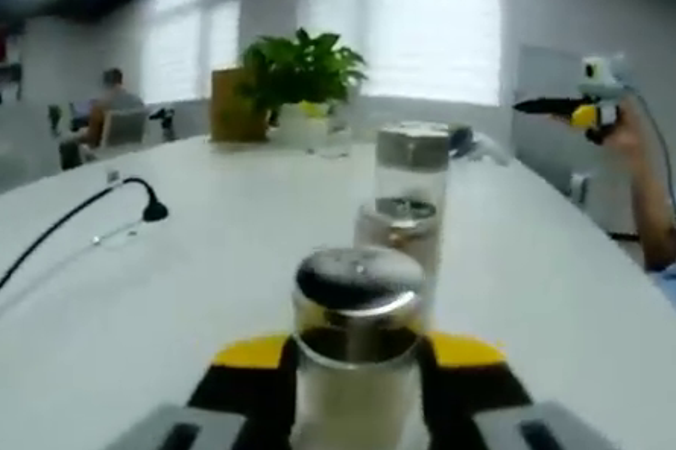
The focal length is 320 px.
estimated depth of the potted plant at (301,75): 87 cm.
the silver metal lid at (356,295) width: 4 cm.
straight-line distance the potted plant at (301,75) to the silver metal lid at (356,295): 89 cm.
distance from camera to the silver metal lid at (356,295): 9 cm.
